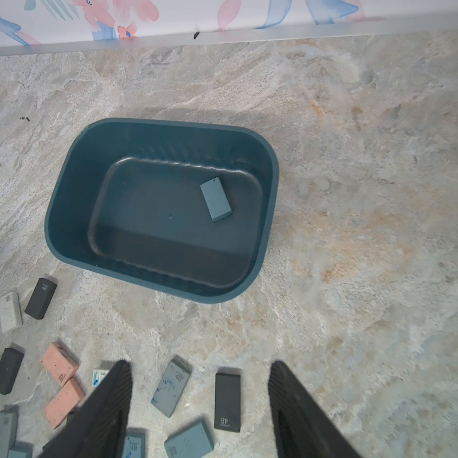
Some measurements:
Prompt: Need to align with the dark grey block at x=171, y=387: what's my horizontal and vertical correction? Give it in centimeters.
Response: left 3.3 centimeters; down 16.7 centimeters

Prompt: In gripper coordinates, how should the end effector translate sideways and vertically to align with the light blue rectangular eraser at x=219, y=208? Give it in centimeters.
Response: right 1.7 centimeters; down 2.5 centimeters

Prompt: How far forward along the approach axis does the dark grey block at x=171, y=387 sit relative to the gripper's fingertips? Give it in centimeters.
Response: 10.7 centimeters

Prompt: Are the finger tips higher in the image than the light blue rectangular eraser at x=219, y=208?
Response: no

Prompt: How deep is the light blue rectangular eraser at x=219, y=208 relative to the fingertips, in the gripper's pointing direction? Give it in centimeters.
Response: 21.3 centimeters

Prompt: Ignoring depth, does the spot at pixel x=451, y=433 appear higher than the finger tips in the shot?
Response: no

